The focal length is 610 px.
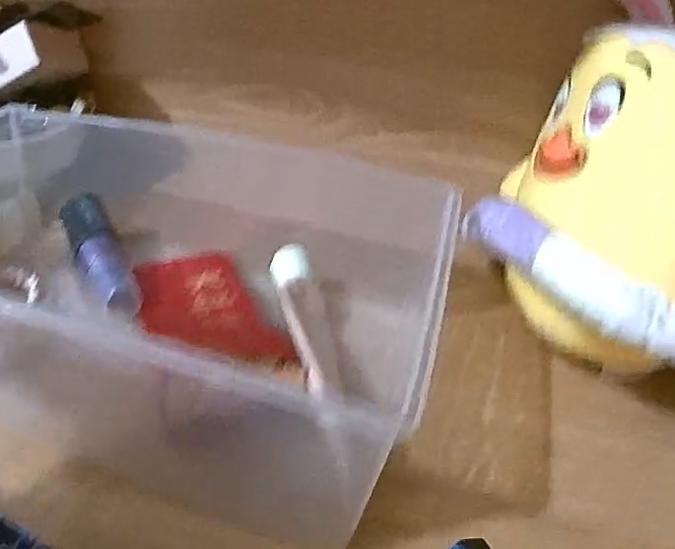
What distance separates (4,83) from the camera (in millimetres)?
332

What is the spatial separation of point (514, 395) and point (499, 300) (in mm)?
79

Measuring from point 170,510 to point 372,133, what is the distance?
0.282 meters

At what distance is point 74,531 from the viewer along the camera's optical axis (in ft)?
0.606

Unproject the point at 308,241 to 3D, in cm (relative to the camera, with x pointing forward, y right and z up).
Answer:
(31.6, -1.4, 1.7)

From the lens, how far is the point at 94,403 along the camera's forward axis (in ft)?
0.606

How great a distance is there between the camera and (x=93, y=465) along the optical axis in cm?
20.9

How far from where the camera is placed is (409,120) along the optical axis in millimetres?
392

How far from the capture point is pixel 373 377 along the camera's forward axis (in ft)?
0.905

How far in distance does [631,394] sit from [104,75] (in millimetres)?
393

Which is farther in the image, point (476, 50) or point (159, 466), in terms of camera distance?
point (476, 50)

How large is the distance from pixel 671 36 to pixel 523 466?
0.213m

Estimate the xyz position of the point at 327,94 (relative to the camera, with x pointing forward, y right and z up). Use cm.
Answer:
(39.2, -0.3, 11.9)

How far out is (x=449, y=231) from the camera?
0.249 meters

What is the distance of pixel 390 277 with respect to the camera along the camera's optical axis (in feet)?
1.034

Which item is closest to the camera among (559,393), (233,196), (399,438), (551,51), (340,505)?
(399,438)

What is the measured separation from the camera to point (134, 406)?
0.179 meters

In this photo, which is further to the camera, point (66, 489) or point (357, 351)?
point (357, 351)

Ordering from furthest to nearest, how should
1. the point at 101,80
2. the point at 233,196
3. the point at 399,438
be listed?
the point at 101,80, the point at 233,196, the point at 399,438

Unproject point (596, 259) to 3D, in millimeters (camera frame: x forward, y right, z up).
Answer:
(239, 108, 10)

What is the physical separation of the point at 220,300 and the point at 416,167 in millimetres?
184

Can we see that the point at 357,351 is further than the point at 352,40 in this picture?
No

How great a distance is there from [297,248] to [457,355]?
0.317 feet
